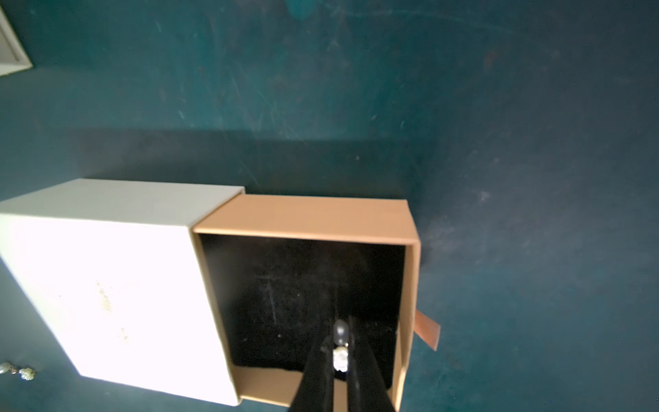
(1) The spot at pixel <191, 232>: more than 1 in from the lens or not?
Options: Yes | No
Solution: Yes
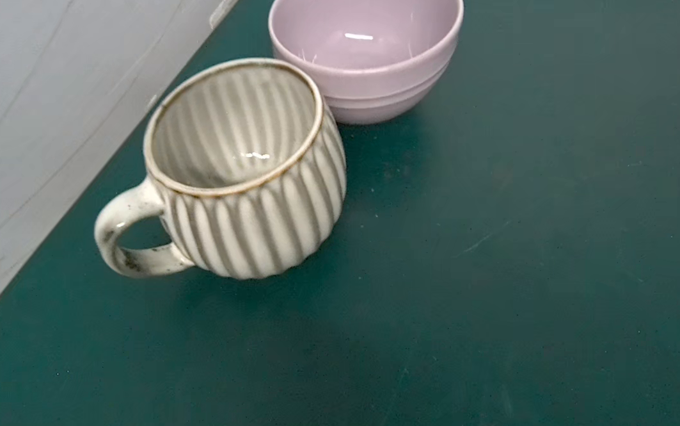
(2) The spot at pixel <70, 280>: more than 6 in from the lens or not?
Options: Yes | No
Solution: Yes
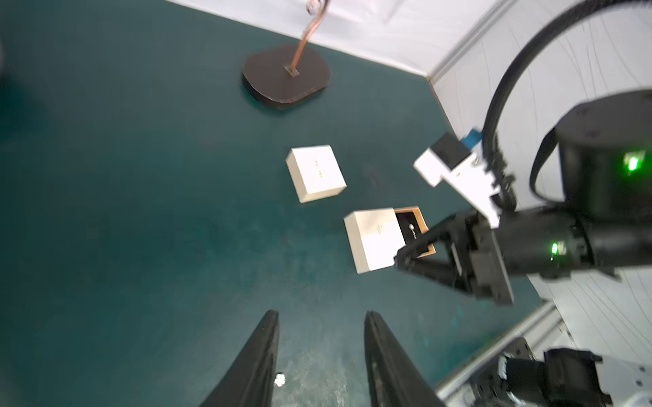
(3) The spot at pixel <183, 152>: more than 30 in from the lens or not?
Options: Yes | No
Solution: No
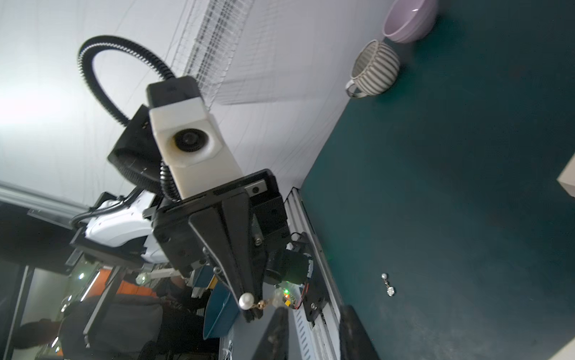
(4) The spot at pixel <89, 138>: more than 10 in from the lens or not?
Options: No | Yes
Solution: Yes
